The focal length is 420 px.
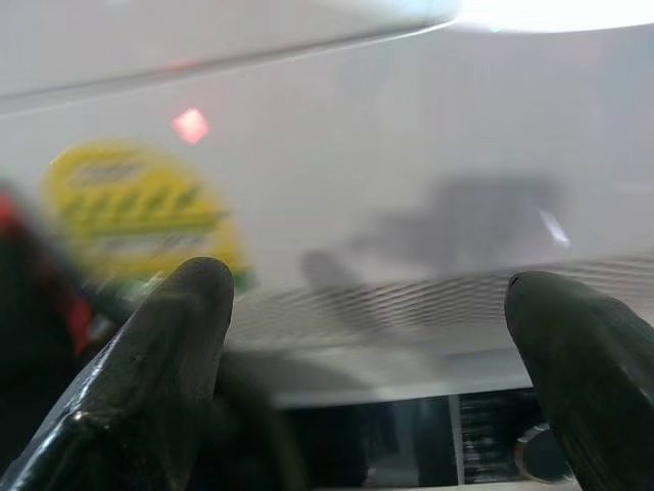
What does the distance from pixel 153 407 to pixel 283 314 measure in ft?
0.470

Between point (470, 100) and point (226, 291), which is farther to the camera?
point (470, 100)

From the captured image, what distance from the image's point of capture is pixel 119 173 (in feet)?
0.501

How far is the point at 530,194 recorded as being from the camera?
150 mm

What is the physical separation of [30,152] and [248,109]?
0.085 meters

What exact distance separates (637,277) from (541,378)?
123 millimetres

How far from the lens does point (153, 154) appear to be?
0.482ft

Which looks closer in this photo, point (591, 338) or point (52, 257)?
point (591, 338)

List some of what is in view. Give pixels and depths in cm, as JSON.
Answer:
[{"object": "yellow sticker", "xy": [134, 205], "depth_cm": 16.1}]

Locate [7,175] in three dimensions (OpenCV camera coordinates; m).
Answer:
(-0.124, -0.026, 0.158)

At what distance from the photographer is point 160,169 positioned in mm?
150

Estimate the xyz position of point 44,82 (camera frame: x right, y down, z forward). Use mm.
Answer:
(-93, -52, 134)

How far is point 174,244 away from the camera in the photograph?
17.1 centimetres

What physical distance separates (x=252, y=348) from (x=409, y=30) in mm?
171

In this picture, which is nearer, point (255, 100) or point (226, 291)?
point (226, 291)

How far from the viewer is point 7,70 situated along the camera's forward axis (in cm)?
13.2

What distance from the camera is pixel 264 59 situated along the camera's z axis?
0.406 feet

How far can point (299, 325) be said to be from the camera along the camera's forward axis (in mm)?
209
